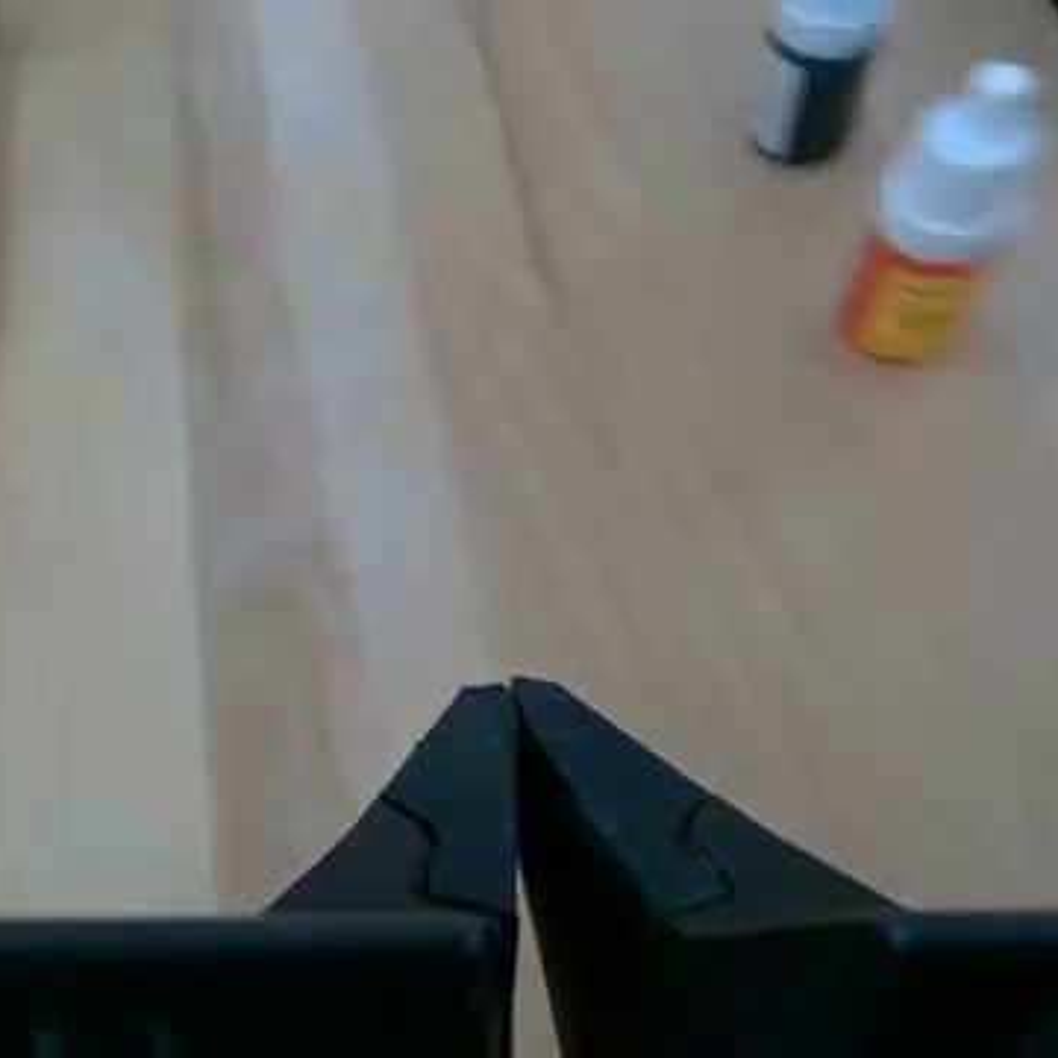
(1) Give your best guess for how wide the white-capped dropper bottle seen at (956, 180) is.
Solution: Around 0.019m, I'd say.
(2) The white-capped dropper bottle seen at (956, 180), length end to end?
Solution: Around 0.045m, longest side.
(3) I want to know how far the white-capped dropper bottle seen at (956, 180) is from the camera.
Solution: The depth is 0.125m.
